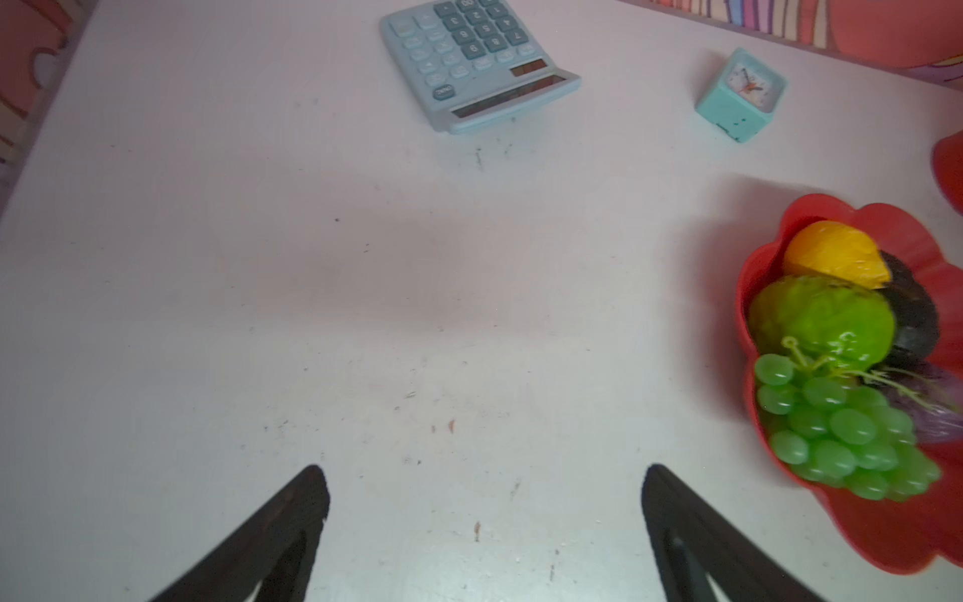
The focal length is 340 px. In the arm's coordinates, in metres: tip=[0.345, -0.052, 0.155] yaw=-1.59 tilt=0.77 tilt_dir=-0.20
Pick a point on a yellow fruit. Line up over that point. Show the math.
Yellow fruit: pixel (830, 249)
Going straight down, the gripper lands at: (444, 438)
Error right in the picture ≈ 0.285 m
Error up in the picture ≈ 0.122 m
Picture right, in the arm's axes = (cos(yaw), sin(yaw)) = (cos(-1.59), sin(-1.59)) = (-0.019, -1.000)
Picture up, in the arm's axes = (-sin(yaw), cos(yaw)) = (1.000, -0.019)
Move = error right * picture right + error up * picture up = 0.285 * (-0.019, -1.000) + 0.122 * (1.000, -0.019) = (0.117, -0.287) m
New position = tip + move = (0.345, -0.052) + (0.117, -0.287) = (0.462, -0.339) m
Length of the move = sqrt(0.117^2 + (-0.287)^2) = 0.310 m
Lined up before moving (within 0.02 m)? 0.310 >= 0.02, so no
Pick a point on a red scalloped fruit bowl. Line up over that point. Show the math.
Red scalloped fruit bowl: pixel (870, 519)
Going straight down, the gripper lands at: (444, 438)
Error right in the picture ≈ 0.295 m
Error up in the picture ≈ -0.054 m
Picture right, in the arm's axes = (cos(yaw), sin(yaw)) = (cos(-1.59), sin(-1.59)) = (-0.019, -1.000)
Picture up, in the arm's axes = (-sin(yaw), cos(yaw)) = (1.000, -0.019)
Move = error right * picture right + error up * picture up = 0.295 * (-0.019, -1.000) + (-0.054) * (1.000, -0.019) = (-0.060, -0.294) m
New position = tip + move = (0.345, -0.052) + (-0.060, -0.294) = (0.285, -0.346) m
Length of the move = sqrt((-0.060)^2 + (-0.294)^2) = 0.300 m
Lined up before moving (within 0.02 m)? 0.300 >= 0.02, so no
